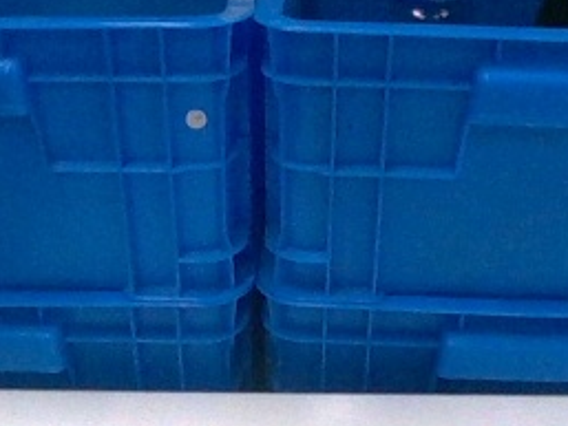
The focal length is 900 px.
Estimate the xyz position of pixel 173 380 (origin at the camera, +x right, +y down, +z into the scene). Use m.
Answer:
(-0.066, 0.100, 0.525)

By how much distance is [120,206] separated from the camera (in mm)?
472

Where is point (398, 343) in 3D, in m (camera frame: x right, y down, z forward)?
(0.066, 0.075, 0.510)

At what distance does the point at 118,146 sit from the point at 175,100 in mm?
38

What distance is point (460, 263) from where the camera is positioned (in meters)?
0.489

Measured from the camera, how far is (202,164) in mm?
462

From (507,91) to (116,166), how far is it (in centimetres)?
19.7

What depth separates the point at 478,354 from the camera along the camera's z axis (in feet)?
1.639

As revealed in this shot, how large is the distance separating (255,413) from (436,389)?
0.112 meters

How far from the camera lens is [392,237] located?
1.586 feet

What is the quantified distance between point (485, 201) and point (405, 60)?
9.1 centimetres

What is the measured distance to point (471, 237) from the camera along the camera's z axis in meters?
0.481

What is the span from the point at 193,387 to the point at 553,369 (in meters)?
0.209

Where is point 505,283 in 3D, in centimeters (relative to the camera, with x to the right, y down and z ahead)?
(12.2, 4.0, 49.4)

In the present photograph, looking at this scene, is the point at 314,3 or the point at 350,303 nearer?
the point at 350,303

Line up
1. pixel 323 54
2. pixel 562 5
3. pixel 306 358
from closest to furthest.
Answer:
pixel 323 54 < pixel 306 358 < pixel 562 5

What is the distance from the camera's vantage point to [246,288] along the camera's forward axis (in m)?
0.504

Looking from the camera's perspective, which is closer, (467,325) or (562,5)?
(467,325)

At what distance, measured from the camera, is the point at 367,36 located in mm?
425

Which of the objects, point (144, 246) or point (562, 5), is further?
point (562, 5)

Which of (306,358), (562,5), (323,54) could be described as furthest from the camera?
(562,5)

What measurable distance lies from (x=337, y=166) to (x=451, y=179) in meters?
0.060

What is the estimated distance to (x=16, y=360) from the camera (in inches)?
19.85
